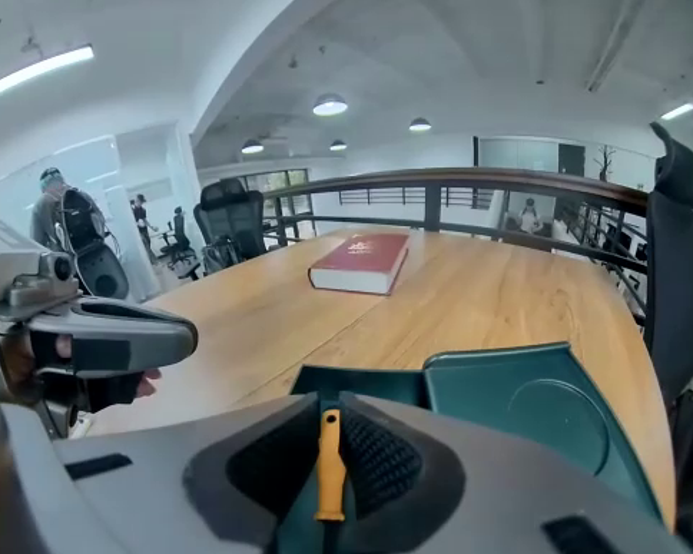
The actual distance between point (x=136, y=226) and point (x=365, y=264) is close to 3.41 meters.
As the crow flies, point (x=265, y=120) to point (x=231, y=130) is 0.80 meters.
In terms of distance to the camera, between point (x=403, y=196) and point (x=278, y=212) the larger belongs to point (x=403, y=196).
The estimated distance from point (x=278, y=212) to point (x=234, y=172) is 3.94 meters.
From the viewpoint of this photo, point (x=136, y=226) is 2.17 meters away.
Of point (x=234, y=172) and point (x=365, y=264), the shallower in depth is point (x=365, y=264).
